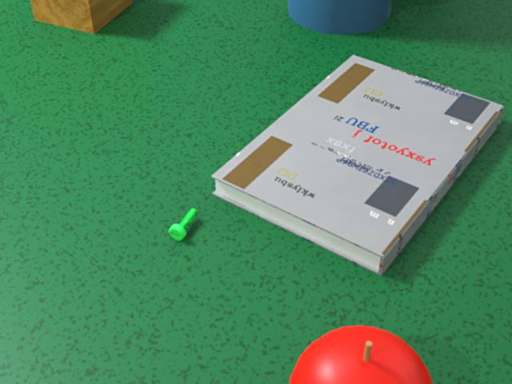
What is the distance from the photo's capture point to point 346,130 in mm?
476

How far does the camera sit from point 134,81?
55.0 centimetres

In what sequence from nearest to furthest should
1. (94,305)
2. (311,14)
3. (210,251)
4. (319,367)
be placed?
1. (319,367)
2. (94,305)
3. (210,251)
4. (311,14)

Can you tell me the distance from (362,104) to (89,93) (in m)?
0.200

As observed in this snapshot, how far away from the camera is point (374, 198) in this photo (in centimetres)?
42.6

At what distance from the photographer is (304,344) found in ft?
1.201

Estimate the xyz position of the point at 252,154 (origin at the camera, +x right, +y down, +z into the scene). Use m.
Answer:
(-0.002, -0.024, 0.458)

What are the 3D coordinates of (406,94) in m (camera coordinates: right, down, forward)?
(0.105, -0.068, 0.506)

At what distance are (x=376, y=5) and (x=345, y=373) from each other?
1.249 feet

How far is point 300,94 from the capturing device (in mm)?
534

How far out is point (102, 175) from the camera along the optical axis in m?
0.467

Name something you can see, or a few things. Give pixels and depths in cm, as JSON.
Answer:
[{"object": "book", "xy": [360, 160], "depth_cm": 45.2}]

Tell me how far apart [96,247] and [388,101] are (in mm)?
221

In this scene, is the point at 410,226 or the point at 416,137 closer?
the point at 410,226

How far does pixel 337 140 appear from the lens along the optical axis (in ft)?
1.534

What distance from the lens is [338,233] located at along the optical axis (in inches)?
15.91

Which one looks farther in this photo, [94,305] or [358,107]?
[358,107]

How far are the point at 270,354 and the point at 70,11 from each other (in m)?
0.367
